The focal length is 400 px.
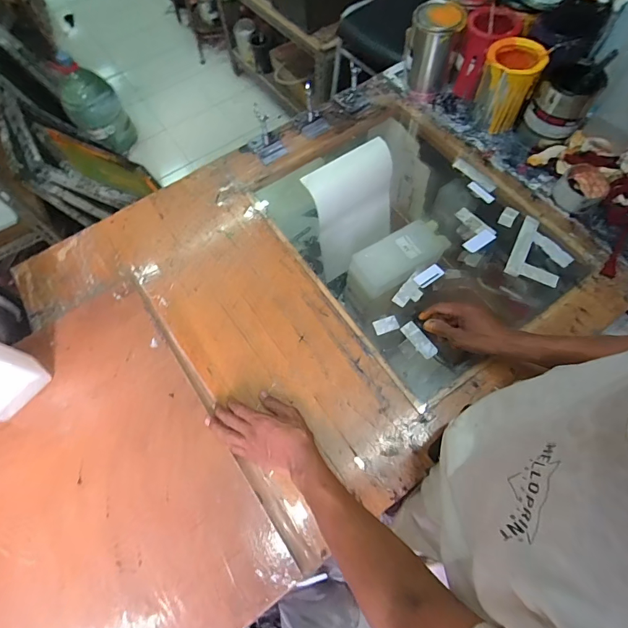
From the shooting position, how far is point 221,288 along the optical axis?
724mm

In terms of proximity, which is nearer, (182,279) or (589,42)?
(182,279)

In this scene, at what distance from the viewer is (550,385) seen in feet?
1.26

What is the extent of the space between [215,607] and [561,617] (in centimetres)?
46.1

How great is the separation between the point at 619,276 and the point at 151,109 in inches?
73.81

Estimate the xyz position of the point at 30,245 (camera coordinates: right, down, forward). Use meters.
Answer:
(-0.885, -0.214, 1.221)

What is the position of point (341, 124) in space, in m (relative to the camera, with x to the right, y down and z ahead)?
(0.060, -0.423, 0.874)

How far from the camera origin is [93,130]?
62.92 inches

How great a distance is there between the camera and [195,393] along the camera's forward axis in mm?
639

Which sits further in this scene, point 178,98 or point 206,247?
point 178,98

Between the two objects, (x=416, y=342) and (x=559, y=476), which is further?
(x=416, y=342)

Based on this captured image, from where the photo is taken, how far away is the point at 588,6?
790 mm

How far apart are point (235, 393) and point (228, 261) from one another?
25.6 centimetres

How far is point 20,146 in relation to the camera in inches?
48.52

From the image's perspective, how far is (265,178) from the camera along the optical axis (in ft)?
2.67

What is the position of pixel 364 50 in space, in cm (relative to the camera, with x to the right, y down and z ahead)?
(14.7, -77.8, 115.0)

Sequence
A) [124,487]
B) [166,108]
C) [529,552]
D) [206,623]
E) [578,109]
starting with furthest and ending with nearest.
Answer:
[166,108] > [578,109] > [124,487] > [206,623] > [529,552]

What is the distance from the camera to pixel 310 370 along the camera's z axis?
2.149ft

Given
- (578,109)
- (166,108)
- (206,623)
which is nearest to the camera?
(206,623)

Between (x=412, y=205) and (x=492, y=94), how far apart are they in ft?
1.09

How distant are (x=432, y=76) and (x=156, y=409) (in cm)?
88.7

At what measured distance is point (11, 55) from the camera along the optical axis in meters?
1.43

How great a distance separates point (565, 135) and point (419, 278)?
0.42 meters
